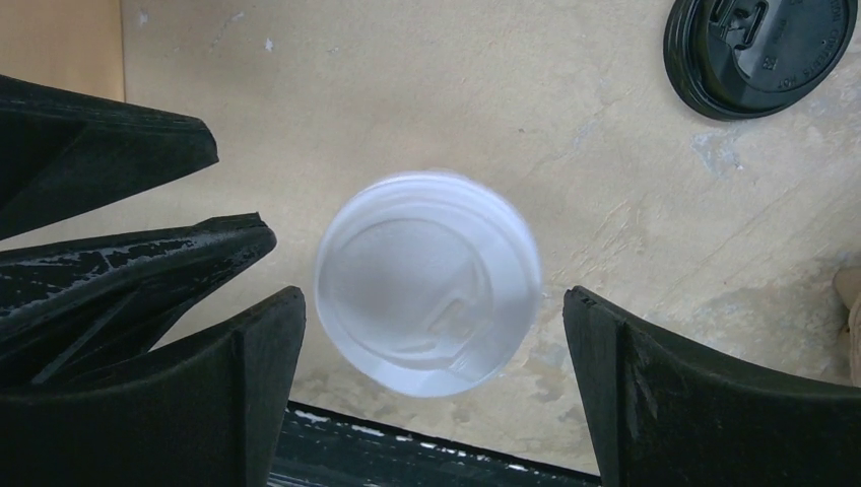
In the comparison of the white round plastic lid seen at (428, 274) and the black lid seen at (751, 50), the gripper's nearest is the white round plastic lid.
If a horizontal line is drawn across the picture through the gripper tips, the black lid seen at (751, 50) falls above it.
